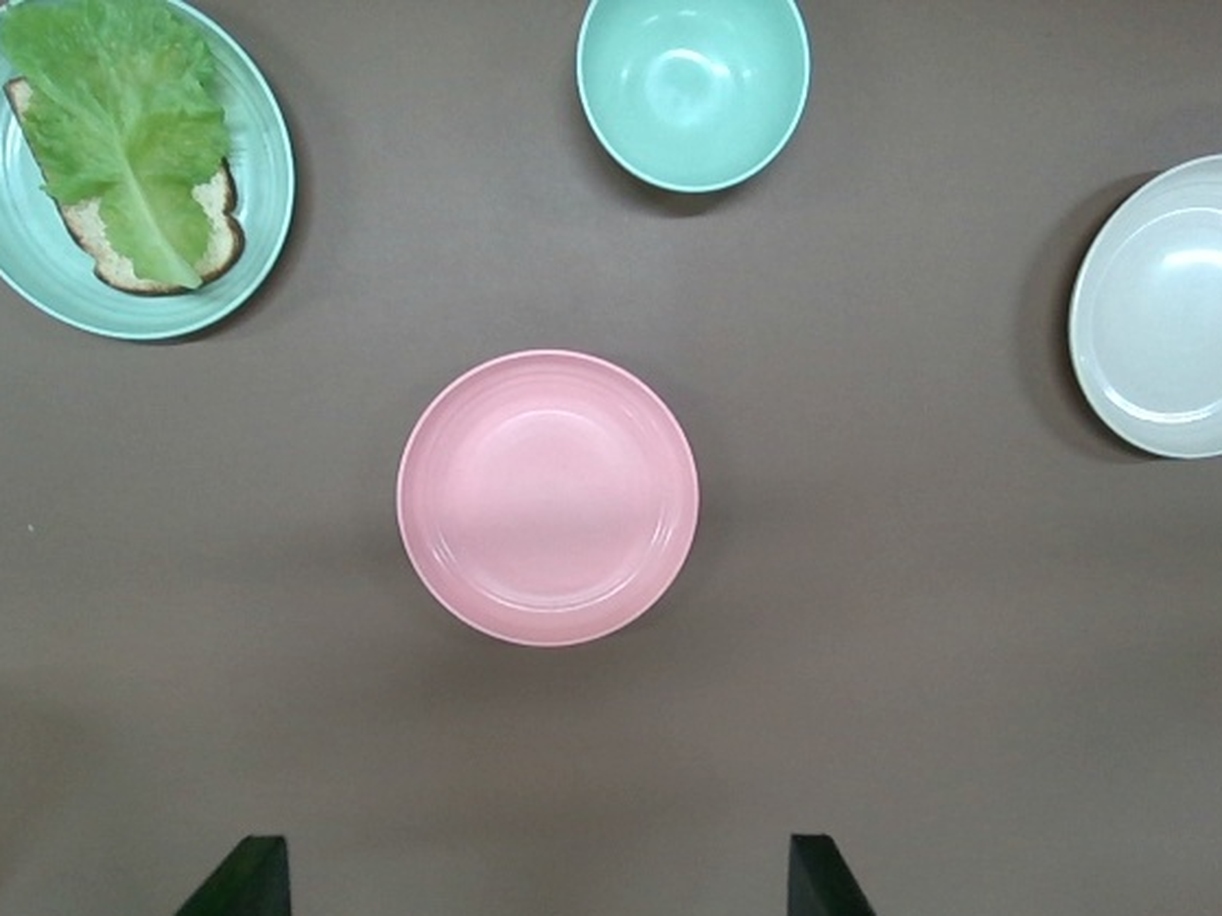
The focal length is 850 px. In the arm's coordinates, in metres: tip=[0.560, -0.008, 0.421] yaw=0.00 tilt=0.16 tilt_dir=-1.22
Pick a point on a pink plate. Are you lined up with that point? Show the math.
Pink plate: at (549, 499)
Spot straight below the gripper: (543, 477)
Error right in the picture ≈ 0.003 m
Error up in the picture ≈ -0.015 m
Picture right, in the arm's axes = (cos(yaw), sin(yaw)) = (cos(0.00), sin(0.00)) = (1.000, 0.000)
Picture up, in the arm's axes = (-sin(yaw), cos(yaw)) = (0.000, 1.000)
Move = error right × picture right + error up × picture up = 0.003 × (1.000, 0.000) + (-0.015) × (0.000, 1.000) = (0.003, -0.015) m
Target = tip + move = (0.560, -0.008) + (0.003, -0.015) = (0.563, -0.023) m
Length of the move = √(0.003² + (-0.015)²) = 0.015 m
Lined up (within 0.02 m)? 0.015 < 0.02, so yes
